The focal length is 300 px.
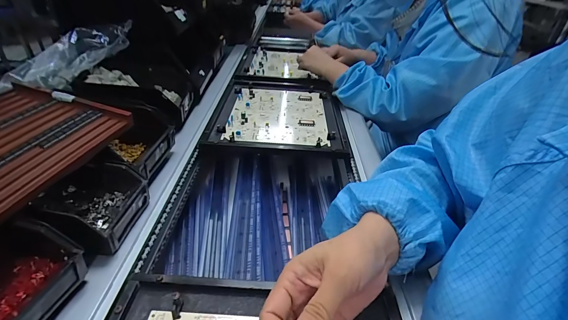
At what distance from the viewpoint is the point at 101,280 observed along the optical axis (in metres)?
0.31

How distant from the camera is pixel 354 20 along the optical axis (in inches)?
44.79

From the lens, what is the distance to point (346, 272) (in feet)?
0.72

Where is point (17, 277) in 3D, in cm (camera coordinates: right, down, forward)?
(-25.9, 11.4, 28.9)

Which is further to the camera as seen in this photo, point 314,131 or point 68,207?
point 314,131

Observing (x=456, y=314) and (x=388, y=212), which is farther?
(x=388, y=212)

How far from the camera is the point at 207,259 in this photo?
43.6 cm

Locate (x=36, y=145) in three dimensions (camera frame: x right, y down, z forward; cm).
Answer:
(-27.2, -1.6, 32.7)

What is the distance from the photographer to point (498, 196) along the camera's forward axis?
218 millimetres

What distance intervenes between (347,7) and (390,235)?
1.19m

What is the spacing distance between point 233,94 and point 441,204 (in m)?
0.57

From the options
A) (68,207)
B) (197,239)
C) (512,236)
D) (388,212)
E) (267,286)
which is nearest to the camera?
(512,236)

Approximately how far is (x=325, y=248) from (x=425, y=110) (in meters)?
0.52

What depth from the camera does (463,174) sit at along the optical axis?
0.927 feet

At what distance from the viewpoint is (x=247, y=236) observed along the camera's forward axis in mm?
436

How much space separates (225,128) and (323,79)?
0.41 m

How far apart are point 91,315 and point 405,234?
0.30 metres

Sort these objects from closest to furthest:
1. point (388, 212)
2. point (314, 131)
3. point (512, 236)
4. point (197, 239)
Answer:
1. point (512, 236)
2. point (388, 212)
3. point (197, 239)
4. point (314, 131)

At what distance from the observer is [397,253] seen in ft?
0.92

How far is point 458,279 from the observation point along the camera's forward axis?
22.3cm

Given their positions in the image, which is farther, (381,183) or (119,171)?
(119,171)

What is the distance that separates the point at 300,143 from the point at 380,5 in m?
0.79

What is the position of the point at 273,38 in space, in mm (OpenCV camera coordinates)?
(-55, -644, 1574)
